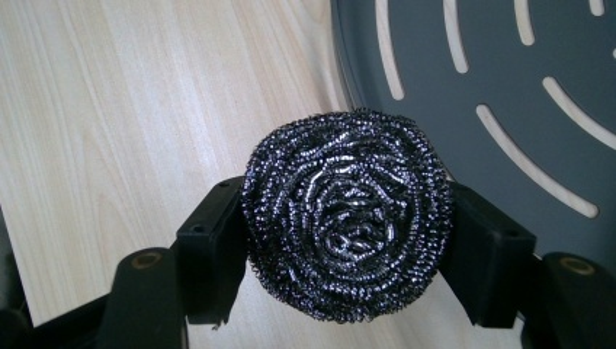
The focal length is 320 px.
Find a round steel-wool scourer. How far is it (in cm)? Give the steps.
Location: (347, 204)
Edge pixels: (336, 113), (361, 320)
Span in pixels = √((361 - 336)² + (320 - 113)²) = 209 px
True span ≈ 4.6 cm
Distance = focal length × true span / span in pixels = 320 × 4.6 / 209 = 7.0 cm
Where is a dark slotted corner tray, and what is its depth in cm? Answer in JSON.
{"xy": [570, 54], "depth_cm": 18.0}
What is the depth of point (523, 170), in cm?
17.9
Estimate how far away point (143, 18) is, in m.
0.204
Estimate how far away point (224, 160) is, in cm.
19.5
